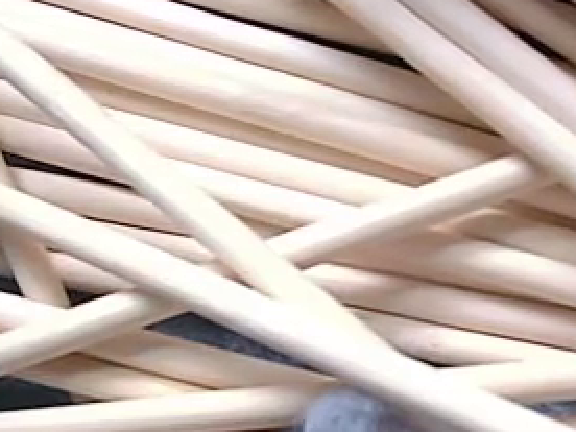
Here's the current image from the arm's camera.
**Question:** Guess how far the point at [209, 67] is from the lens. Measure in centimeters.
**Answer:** 14.1 centimeters

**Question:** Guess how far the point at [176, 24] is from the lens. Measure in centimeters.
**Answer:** 14.6 centimeters

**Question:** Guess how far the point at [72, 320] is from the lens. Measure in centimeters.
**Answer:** 12.8 centimeters

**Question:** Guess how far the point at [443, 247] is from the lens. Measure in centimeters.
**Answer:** 12.9 centimeters

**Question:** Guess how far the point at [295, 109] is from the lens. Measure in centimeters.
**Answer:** 13.6 centimeters

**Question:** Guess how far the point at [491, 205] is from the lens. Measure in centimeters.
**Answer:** 12.4 centimeters

